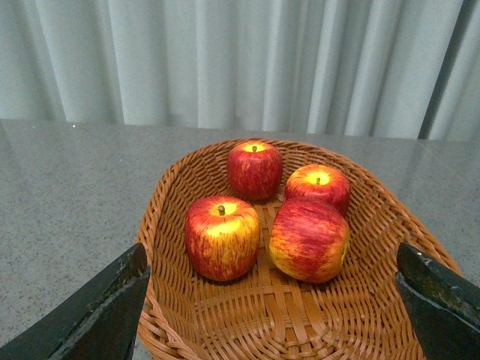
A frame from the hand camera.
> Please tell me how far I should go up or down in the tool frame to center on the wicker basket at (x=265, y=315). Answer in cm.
Down 14.1 centimetres
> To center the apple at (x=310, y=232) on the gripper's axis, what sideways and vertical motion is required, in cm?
Right 4.8 centimetres and down 8.2 centimetres
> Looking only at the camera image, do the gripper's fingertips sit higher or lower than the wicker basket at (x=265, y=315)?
Higher
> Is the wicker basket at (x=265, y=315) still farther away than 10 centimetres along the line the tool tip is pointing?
No
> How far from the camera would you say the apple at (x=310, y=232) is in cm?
23.7 centimetres
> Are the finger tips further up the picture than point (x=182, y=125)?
No
